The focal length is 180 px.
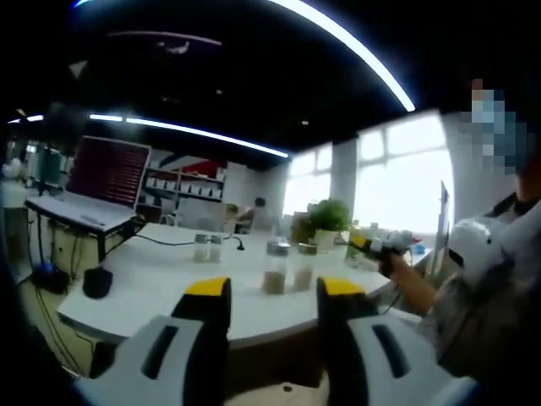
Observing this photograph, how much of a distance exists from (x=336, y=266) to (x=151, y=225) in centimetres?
115.9

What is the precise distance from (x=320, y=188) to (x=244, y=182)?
2889 millimetres

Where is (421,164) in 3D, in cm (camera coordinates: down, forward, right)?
(-51.9, 184.6, 210.0)

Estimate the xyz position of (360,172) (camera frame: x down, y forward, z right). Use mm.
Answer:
(-497, 2877, 1531)

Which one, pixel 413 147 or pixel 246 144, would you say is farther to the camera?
pixel 246 144

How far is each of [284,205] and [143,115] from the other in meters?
4.520

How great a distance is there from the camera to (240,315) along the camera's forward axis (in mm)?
265

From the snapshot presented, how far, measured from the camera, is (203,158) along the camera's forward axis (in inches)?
205.48

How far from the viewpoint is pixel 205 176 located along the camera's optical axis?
507.3cm

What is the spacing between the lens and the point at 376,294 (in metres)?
0.415

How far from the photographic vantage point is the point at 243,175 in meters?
5.835

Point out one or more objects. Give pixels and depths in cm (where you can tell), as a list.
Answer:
- potted plant (325, 222): 120.0 cm
- white table (161, 288): 28.4 cm
- screen (110, 171)

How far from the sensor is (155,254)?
476 millimetres

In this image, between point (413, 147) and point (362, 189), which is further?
point (362, 189)

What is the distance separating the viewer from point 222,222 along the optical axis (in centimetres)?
171.0

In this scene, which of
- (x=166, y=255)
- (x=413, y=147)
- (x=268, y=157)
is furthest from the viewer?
(x=268, y=157)

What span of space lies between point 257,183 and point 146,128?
4166mm

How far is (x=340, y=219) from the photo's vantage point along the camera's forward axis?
1177 millimetres
